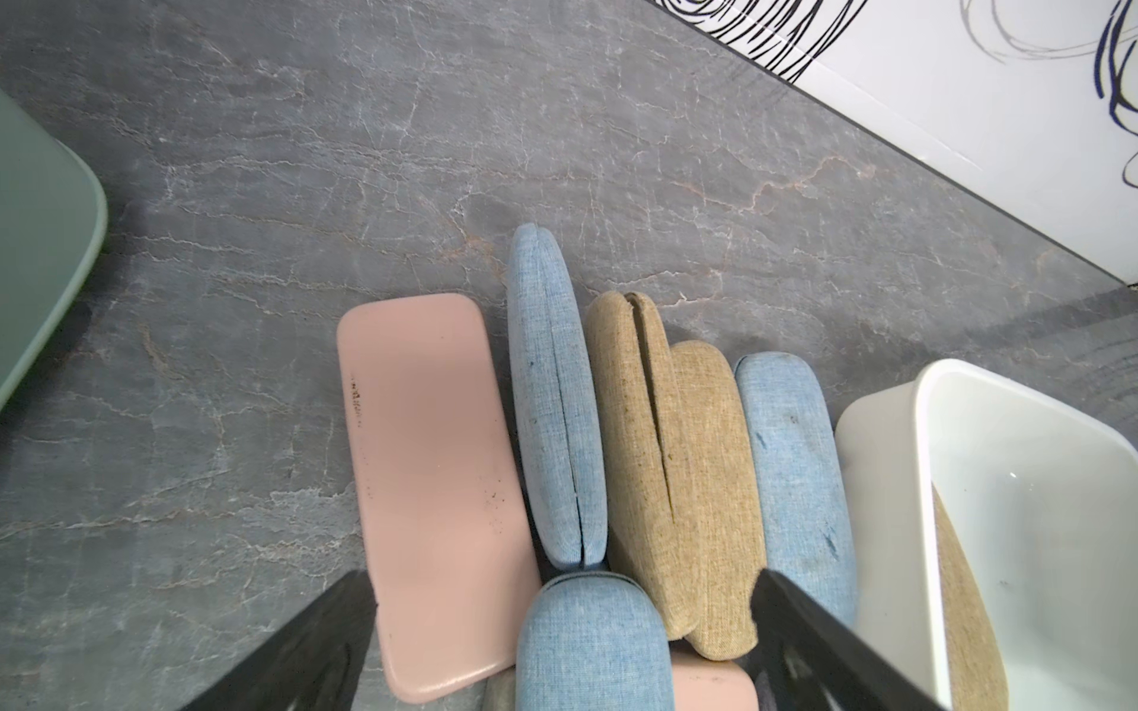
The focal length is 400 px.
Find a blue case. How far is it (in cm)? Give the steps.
Position in the image: (591, 640)
Edges: (519, 640), (666, 640)
Size in the image = 666 - 519 = 147 px
Actual size ≈ 5.7 cm
Depth = focal length · actual size / size in the image = 400 · 5.7 / 147 = 15.5 cm
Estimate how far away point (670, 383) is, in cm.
19.8
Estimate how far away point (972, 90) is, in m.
0.411
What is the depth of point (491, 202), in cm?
25.9
